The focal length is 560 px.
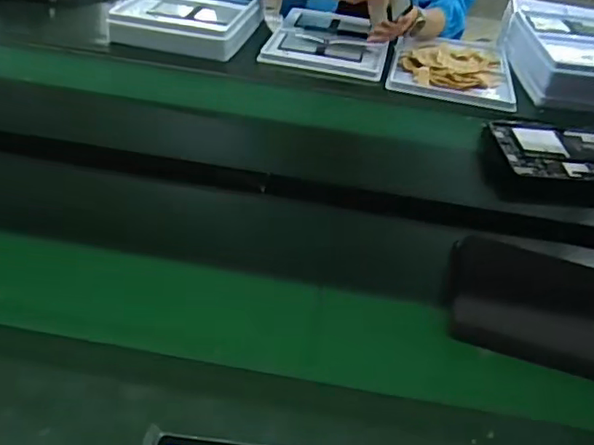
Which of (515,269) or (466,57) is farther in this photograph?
(466,57)

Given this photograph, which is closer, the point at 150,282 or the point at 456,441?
the point at 456,441

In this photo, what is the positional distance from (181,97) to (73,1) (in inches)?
19.11

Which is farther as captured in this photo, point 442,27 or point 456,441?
point 442,27

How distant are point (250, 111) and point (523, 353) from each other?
667 mm

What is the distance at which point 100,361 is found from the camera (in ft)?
1.81

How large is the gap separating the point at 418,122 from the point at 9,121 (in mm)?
699

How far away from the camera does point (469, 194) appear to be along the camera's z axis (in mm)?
947

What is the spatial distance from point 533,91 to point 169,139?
0.70 m

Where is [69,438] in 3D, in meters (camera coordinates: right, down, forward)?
(-0.202, 0.192, 0.492)

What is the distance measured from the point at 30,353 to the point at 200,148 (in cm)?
58.6

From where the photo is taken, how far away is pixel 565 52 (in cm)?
109.0

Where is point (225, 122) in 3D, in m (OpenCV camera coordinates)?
(-0.135, -0.187, 1.065)

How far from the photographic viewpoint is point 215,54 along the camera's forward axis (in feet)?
3.59

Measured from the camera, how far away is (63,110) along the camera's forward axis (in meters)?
0.99

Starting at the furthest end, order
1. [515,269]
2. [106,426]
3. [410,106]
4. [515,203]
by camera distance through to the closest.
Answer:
1. [410,106]
2. [515,203]
3. [515,269]
4. [106,426]

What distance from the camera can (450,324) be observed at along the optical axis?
2.012 feet

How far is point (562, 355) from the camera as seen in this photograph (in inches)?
23.67

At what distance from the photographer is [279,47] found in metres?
1.17

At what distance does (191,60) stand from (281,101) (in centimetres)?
21.1

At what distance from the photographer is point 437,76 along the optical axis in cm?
112.0

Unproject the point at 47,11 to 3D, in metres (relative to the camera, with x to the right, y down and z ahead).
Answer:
(-0.565, -0.478, 1.294)

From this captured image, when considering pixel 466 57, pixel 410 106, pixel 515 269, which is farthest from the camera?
pixel 466 57
